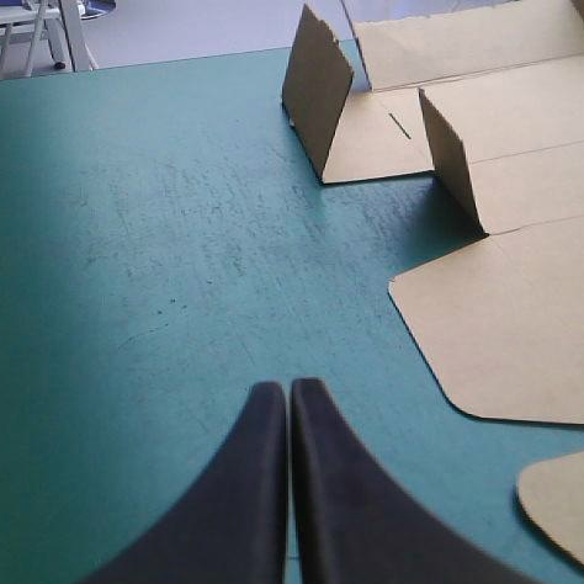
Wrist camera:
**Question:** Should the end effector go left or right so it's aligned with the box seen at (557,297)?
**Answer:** Pretty sure it's right.

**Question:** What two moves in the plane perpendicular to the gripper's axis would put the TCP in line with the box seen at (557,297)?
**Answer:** It's 0.188 metres to the right and 0.096 metres down.

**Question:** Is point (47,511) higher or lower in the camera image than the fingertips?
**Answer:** Point (47,511) is lower in the camera image.

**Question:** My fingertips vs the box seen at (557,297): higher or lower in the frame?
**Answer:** The fingertips are lower in the frame.

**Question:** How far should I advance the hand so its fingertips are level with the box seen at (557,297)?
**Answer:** Estimated 0.279 metres.

